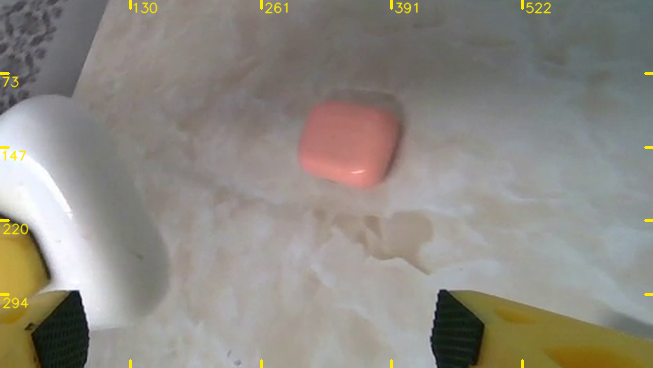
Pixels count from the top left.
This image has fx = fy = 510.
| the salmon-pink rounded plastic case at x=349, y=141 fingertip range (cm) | 18.2 |
